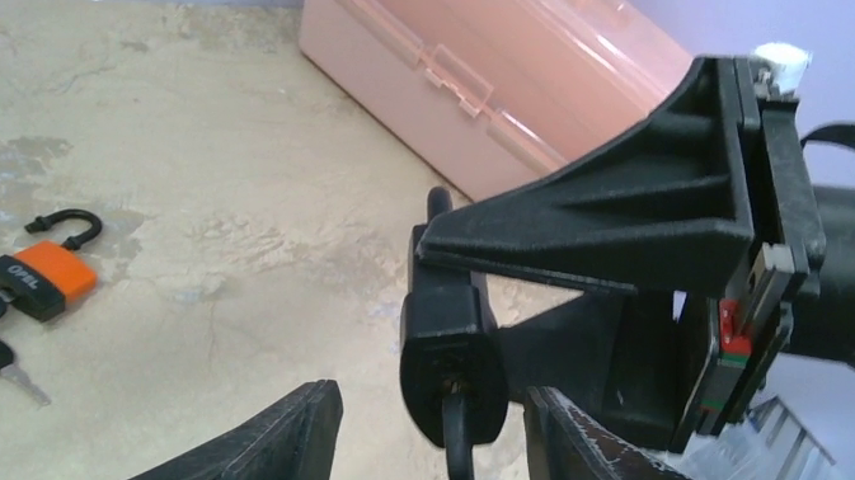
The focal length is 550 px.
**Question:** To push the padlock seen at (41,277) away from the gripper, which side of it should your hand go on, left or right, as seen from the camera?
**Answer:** right

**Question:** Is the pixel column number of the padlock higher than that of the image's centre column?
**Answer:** no

